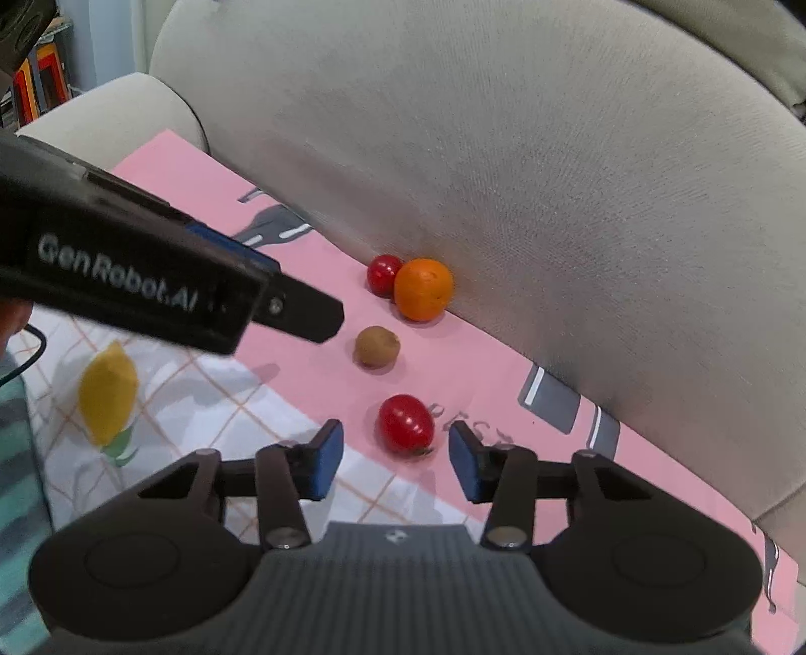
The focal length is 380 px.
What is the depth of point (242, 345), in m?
0.23
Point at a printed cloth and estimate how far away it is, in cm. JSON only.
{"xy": [212, 199], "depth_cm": 30.0}
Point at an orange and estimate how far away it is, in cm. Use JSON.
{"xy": [423, 288], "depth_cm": 25.5}
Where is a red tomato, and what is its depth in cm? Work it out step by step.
Pixel: (406, 424)
Edges: (405, 394), (405, 457)
Apparent size = 457 - 394 = 63 px
Physical size ~ 3.5 cm
Distance from the camera = focal length * physical size / apparent size = 380 * 3.5 / 63 = 21.1 cm
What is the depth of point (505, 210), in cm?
23.2
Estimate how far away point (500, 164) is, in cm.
22.1
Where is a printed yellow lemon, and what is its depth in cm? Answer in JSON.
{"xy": [109, 394], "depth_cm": 18.6}
